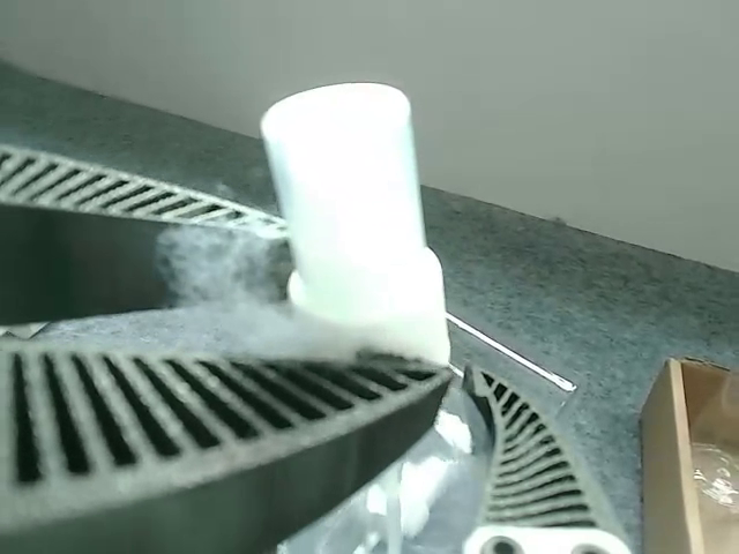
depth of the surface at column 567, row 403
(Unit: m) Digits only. 0.285
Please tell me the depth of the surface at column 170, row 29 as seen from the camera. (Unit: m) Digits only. 0.500
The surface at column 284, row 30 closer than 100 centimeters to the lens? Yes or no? yes
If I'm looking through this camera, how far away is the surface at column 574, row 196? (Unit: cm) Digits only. 43.9
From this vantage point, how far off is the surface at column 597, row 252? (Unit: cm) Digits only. 42.1
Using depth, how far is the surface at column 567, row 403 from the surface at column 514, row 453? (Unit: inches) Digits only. 8.3
